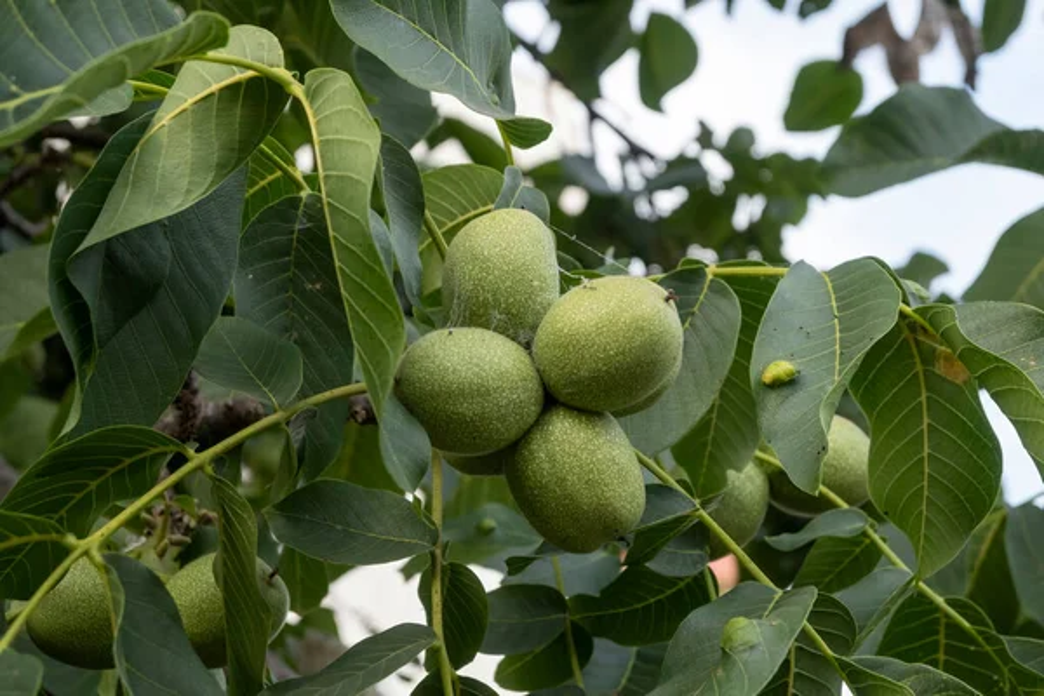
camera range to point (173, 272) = 60.4 cm.
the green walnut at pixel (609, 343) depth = 58.8 cm.
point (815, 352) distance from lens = 59.5 cm.
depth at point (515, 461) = 61.0 cm.
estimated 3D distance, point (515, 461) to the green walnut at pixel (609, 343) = 5.2 cm.
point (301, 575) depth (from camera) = 77.2 cm.
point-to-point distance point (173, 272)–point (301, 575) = 20.5 cm.
